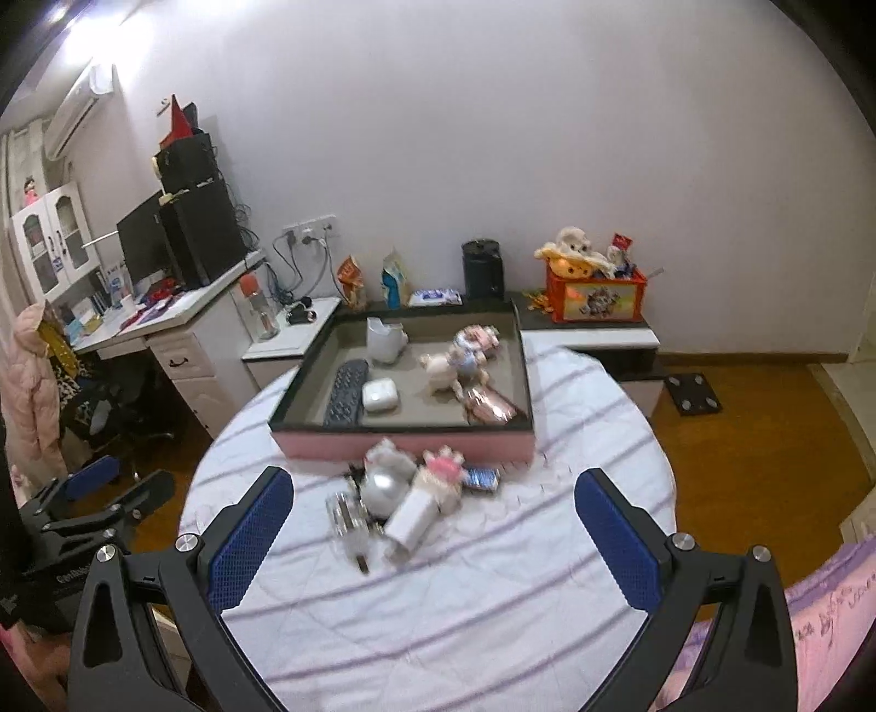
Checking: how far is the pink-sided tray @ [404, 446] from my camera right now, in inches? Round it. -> ~13 in
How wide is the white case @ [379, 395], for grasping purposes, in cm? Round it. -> ~4 cm
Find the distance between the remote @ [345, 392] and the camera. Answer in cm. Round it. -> ~42 cm
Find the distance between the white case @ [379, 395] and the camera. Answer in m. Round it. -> ~0.40 m
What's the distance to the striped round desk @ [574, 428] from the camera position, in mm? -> ~341 mm
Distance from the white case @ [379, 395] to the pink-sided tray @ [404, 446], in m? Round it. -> ~0.10 m
